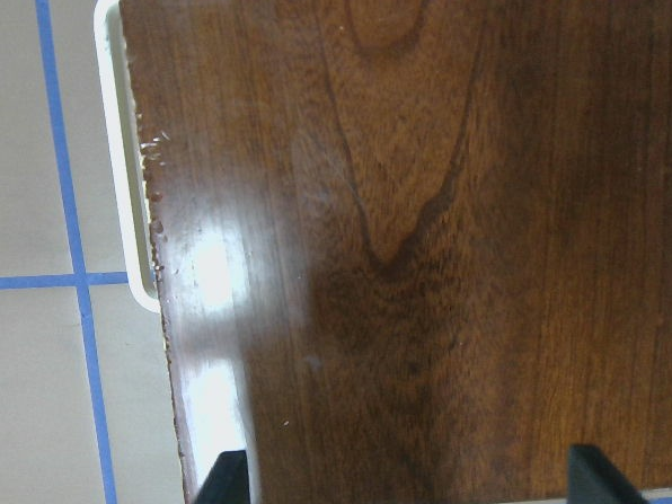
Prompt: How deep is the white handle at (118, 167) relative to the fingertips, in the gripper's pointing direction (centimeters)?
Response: 12.7cm.

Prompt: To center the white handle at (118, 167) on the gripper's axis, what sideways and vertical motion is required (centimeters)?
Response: 14.3cm to the left, then 9.9cm up.

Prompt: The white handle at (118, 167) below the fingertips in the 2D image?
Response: No.

